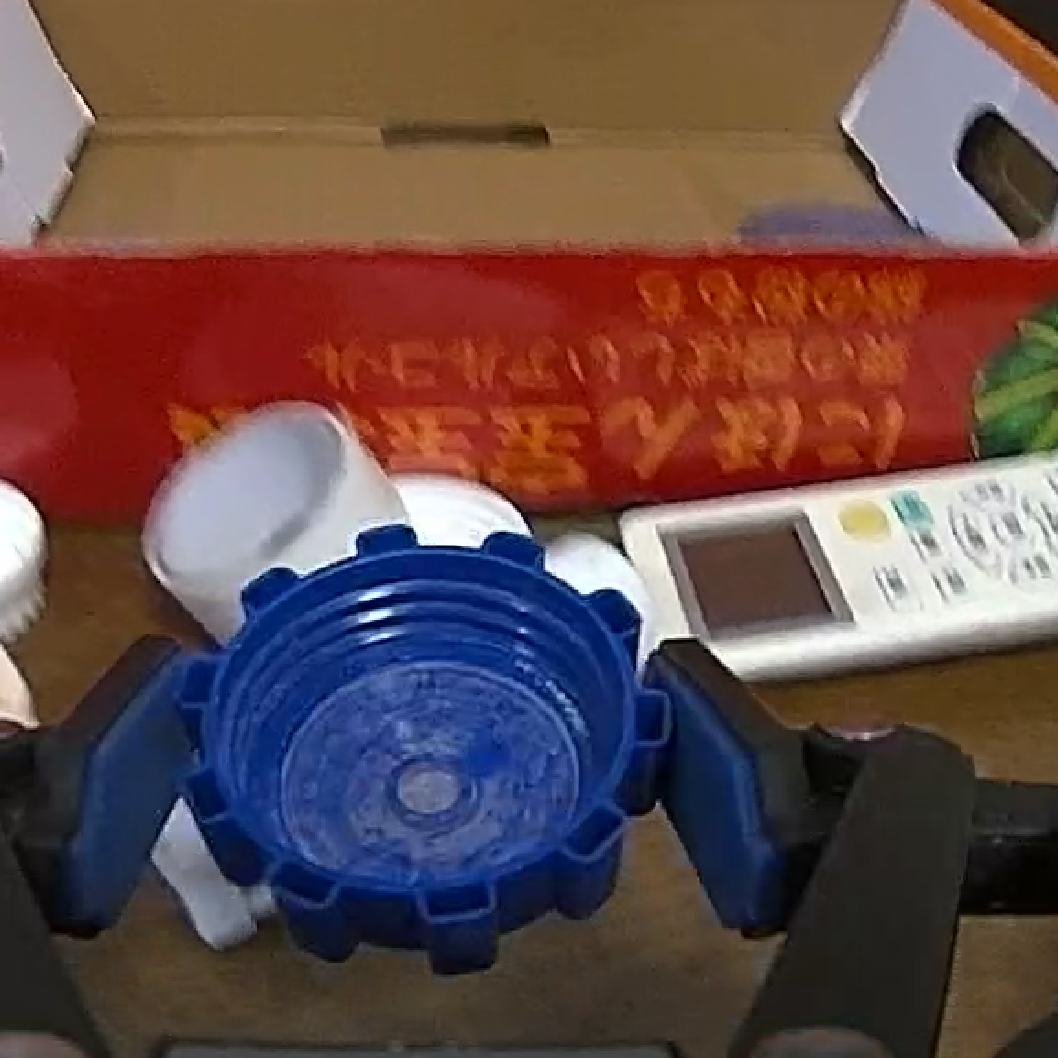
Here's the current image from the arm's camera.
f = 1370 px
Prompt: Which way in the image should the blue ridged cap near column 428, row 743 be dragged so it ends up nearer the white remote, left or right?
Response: right

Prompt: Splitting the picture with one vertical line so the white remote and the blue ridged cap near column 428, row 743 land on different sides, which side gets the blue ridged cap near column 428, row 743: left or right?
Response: left

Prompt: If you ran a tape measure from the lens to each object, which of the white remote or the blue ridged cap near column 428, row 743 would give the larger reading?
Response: the white remote

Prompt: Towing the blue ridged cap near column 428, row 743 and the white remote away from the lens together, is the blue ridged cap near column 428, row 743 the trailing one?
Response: yes

